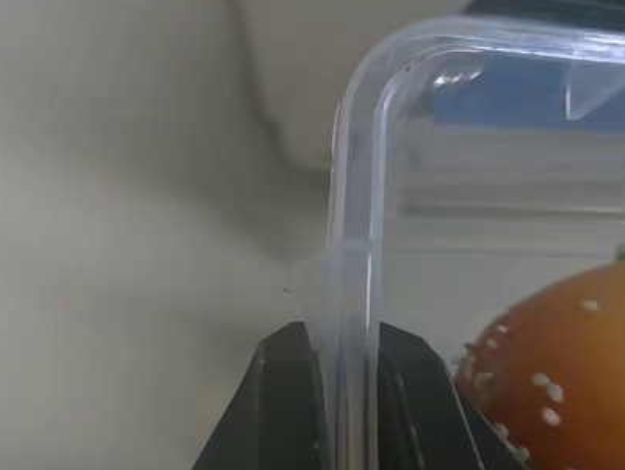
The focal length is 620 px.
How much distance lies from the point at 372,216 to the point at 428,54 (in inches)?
1.12

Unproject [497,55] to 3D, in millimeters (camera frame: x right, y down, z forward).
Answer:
(30, -29, 105)

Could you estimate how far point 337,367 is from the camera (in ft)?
0.272

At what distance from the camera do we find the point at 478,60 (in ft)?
0.343

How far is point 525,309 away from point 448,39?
44 mm

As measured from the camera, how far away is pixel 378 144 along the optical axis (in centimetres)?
9.5

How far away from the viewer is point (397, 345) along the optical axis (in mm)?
81

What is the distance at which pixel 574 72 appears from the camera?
10.9cm

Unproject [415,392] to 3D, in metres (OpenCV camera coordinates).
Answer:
(0.012, 0.019, 0.073)

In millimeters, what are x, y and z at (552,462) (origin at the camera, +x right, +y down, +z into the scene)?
(28, 26, 70)

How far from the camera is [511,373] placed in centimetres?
8.0

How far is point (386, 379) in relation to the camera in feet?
0.249

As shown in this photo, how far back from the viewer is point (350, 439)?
0.082m

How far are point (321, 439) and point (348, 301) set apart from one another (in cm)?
2.8

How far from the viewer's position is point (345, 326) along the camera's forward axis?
0.283 ft
